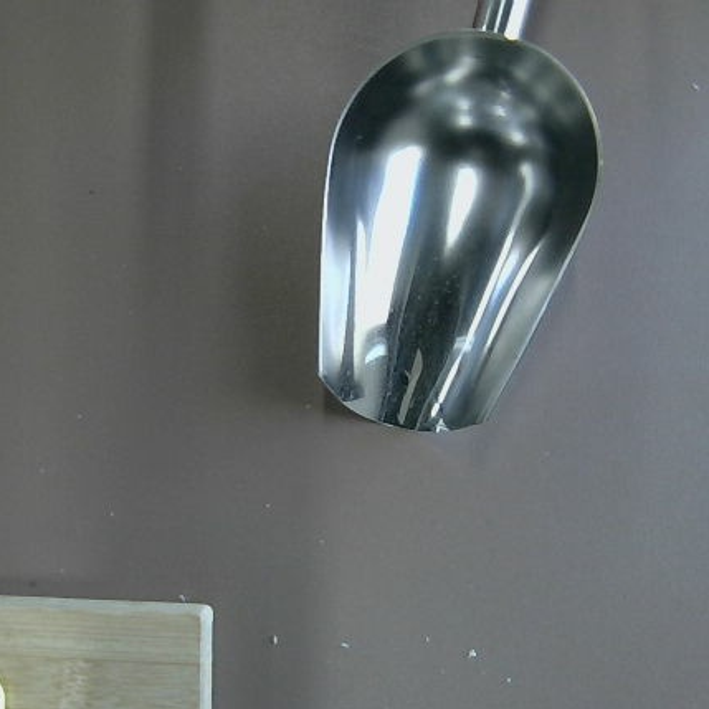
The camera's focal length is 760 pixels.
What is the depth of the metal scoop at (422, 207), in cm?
27.5
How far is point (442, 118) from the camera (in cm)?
28.7
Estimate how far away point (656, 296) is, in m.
0.306
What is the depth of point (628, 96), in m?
0.309
